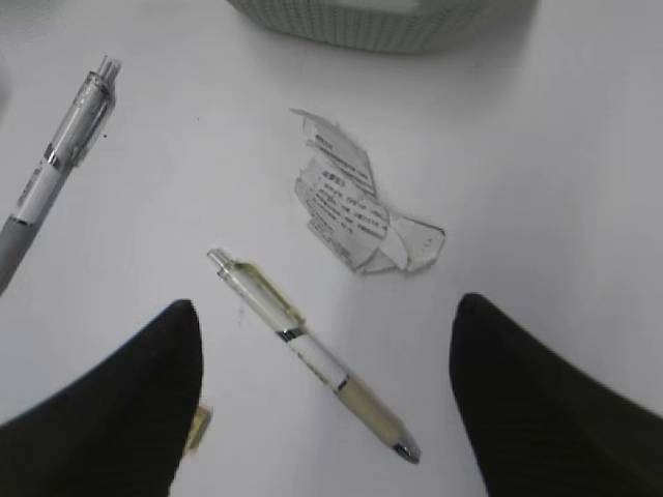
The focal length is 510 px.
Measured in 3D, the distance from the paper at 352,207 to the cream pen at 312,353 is 78 millimeters.
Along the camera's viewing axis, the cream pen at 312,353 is 252 millimeters out.
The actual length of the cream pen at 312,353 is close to 148 millimeters.
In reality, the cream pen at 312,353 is 13 millimeters wide.
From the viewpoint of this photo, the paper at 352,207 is 228 millimeters away.
